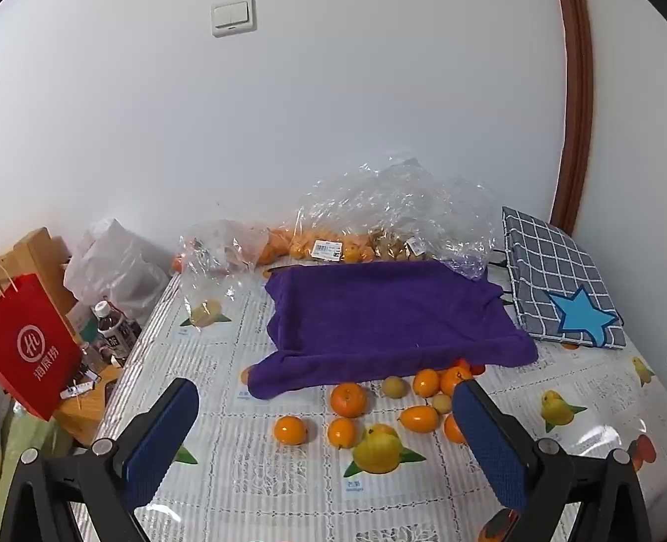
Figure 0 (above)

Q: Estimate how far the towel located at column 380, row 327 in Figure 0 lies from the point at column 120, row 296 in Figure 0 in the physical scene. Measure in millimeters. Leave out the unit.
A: 548
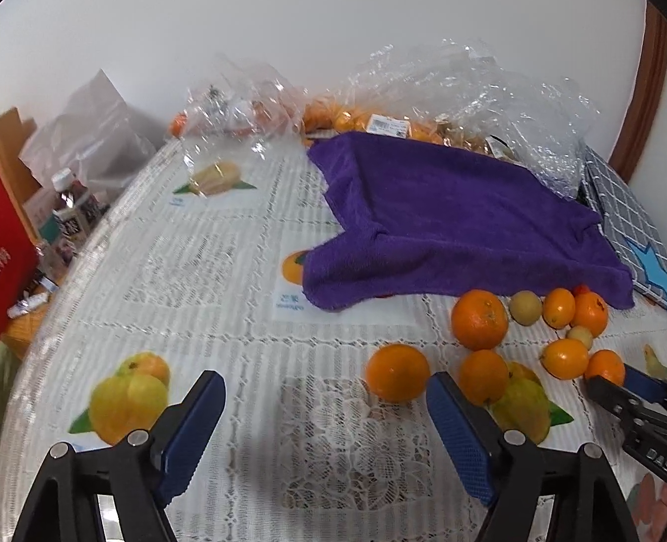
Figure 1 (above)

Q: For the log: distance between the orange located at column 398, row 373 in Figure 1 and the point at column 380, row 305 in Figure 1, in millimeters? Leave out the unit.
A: 66
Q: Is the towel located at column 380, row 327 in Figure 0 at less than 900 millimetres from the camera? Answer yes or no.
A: Yes
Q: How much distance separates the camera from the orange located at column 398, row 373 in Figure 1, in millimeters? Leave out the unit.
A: 146
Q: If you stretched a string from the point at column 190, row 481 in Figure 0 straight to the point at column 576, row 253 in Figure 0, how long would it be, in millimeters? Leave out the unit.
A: 788
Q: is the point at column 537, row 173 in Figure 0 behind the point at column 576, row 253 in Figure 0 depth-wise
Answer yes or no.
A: Yes
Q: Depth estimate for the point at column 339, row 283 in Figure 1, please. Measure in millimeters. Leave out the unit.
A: 195
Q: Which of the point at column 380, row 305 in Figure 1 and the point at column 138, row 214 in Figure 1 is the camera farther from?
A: point at column 138, row 214 in Figure 1
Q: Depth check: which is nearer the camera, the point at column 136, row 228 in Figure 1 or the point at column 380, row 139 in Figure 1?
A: point at column 136, row 228 in Figure 1
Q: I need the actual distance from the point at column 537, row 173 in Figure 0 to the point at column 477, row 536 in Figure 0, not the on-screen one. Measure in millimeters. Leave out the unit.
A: 786
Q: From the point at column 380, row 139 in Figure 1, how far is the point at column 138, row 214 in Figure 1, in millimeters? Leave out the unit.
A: 281
